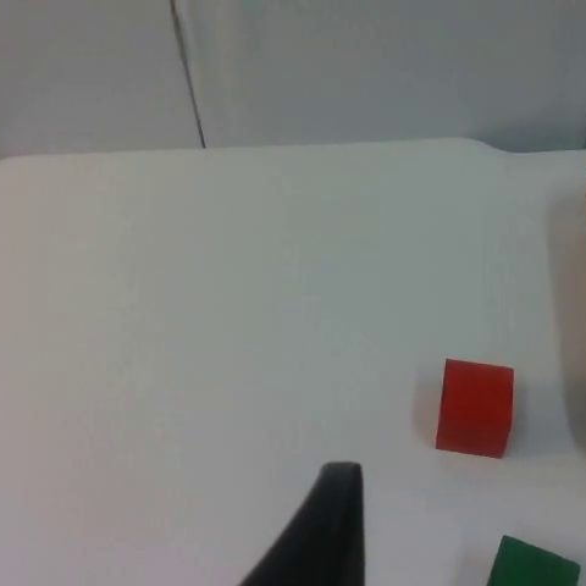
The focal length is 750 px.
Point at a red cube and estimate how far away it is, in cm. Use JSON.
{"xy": [476, 408], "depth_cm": 51.3}
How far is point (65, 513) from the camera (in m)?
0.512
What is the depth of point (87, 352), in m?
0.594
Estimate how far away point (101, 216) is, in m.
0.685
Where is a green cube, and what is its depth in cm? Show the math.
Pixel: (532, 568)
Edge pixels: (495, 560), (571, 560)
Apparent span = 571 - 495 = 76 px
Actual span ≈ 4.6 cm
Depth = focal length × actual span / apparent span = 750 × 4.6 / 76 = 45.4 cm
